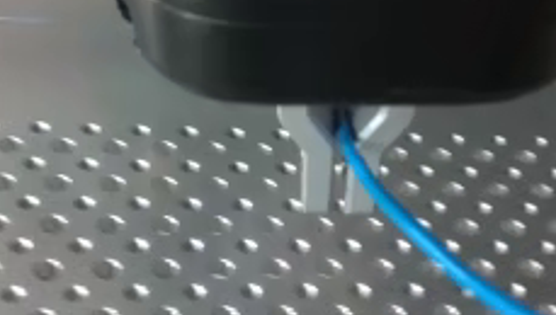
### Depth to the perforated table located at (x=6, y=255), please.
25.8cm

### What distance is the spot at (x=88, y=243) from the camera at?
26.8cm

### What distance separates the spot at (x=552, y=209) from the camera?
30.8cm

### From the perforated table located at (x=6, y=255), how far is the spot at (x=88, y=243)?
2.8cm

